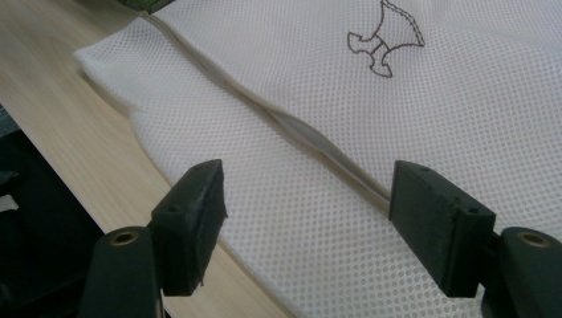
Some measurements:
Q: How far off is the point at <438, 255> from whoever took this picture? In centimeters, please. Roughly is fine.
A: 8 cm
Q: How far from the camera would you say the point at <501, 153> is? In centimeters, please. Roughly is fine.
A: 18 cm
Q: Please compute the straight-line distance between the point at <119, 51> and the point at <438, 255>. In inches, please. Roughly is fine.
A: 12 in
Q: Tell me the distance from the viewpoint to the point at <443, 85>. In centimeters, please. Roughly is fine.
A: 22 cm
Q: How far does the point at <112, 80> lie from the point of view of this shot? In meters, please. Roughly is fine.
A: 0.25 m
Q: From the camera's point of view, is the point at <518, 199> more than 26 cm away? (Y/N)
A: N
